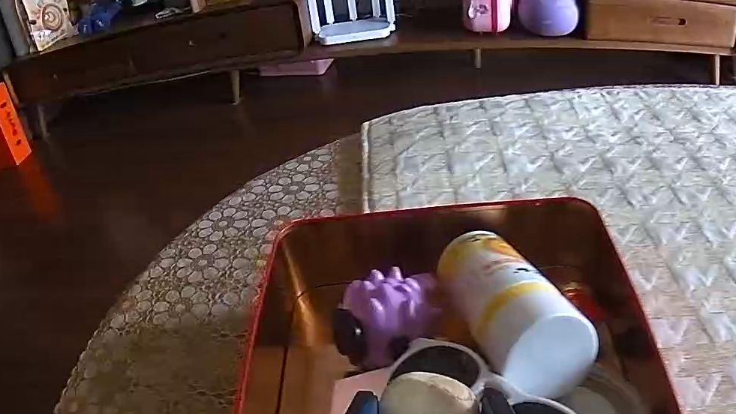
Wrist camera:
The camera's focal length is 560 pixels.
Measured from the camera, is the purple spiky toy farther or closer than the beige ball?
farther

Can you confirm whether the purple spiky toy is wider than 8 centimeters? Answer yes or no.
no

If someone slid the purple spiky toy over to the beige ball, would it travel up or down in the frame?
down

